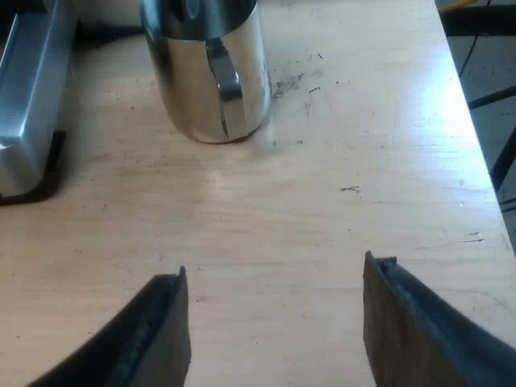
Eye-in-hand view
Question: Judging by the image, how wide do you think the handle located at (219, 60) is? Answer in mm. Roughly is fine. Return JSON.
Answer: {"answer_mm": 13}

Question: real length of the handle located at (219, 60)? Answer in mm. Roughly is fine. Return JSON.
Answer: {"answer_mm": 63}

